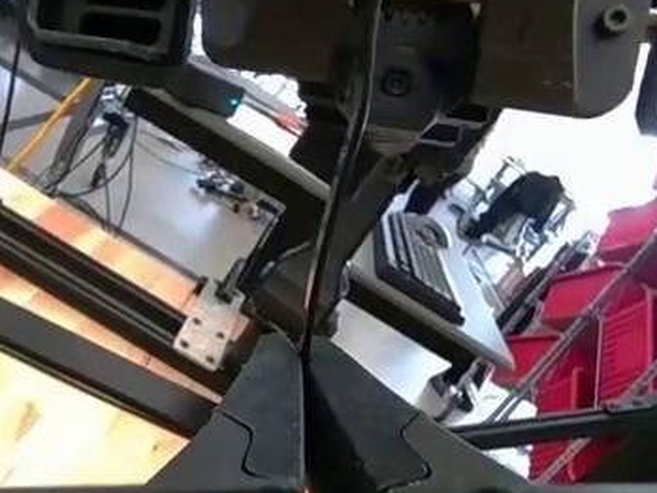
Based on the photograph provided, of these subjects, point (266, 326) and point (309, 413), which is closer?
point (309, 413)

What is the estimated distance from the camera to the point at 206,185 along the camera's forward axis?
3.55m

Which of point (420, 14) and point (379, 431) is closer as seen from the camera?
point (379, 431)

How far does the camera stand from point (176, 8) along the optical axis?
0.15 meters

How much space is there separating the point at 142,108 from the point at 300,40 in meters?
0.83

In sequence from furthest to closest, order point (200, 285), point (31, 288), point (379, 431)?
point (200, 285) > point (31, 288) > point (379, 431)

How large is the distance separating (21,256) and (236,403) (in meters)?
0.58

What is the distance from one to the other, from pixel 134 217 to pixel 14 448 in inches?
93.50

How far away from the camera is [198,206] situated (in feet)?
10.63

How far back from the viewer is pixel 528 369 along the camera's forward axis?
2510 millimetres

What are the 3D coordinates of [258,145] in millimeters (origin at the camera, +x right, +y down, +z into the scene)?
(-106, -150, 909)

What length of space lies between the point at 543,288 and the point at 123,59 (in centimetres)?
292.0

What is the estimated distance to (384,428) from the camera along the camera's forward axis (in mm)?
71

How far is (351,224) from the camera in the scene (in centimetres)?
53.7

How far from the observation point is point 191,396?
56.3 centimetres

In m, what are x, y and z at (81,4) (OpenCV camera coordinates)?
(-0.062, -0.061, 0.148)

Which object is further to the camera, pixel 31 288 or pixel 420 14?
pixel 31 288

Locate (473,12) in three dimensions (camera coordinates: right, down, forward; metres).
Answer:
(0.032, -0.052, 0.142)

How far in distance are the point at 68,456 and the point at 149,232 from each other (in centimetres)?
229.9

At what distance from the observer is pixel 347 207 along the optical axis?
53.5 centimetres

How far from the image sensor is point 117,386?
0.51 meters

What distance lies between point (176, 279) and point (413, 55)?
642 millimetres

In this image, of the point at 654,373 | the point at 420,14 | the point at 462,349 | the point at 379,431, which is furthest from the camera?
the point at 654,373
